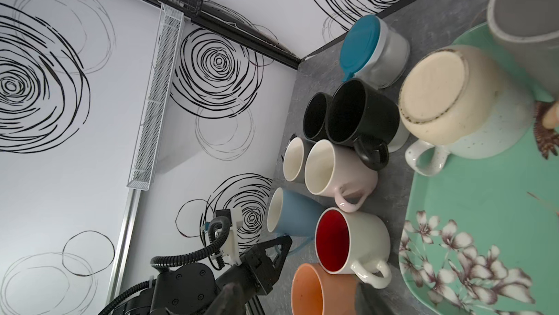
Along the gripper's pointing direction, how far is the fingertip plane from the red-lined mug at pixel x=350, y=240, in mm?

about 159 mm

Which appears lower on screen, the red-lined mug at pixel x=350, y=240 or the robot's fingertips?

the robot's fingertips

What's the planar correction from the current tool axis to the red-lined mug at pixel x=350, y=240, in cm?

right 6.9 cm, down 12.8 cm

